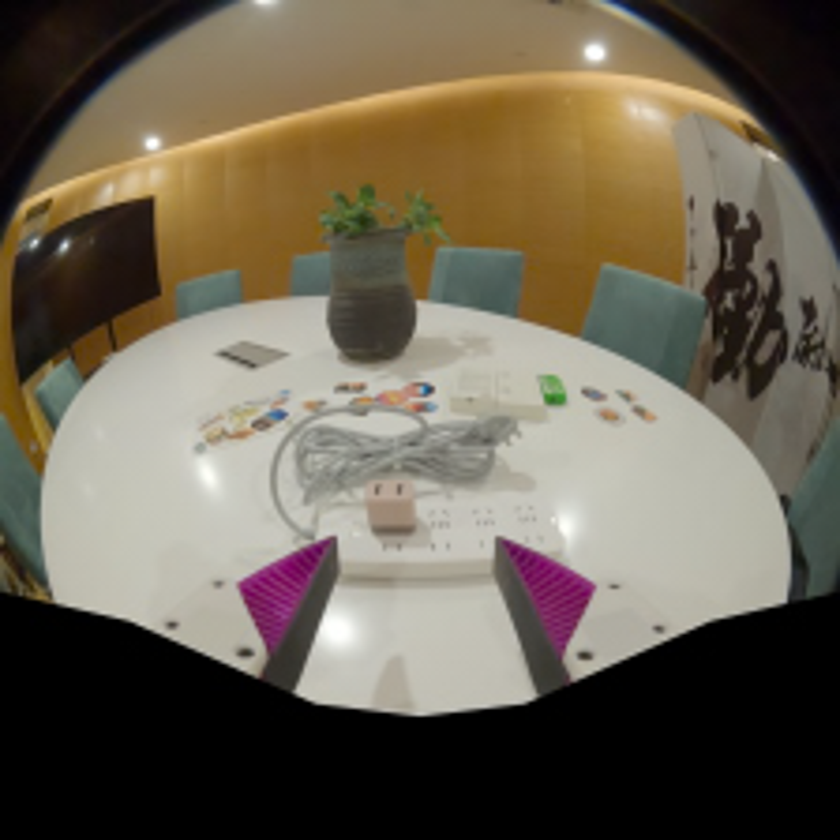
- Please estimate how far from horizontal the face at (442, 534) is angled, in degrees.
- 1°
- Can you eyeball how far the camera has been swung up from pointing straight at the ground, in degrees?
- 58°
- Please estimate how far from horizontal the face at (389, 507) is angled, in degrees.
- 83°
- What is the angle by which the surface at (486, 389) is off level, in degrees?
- 2°
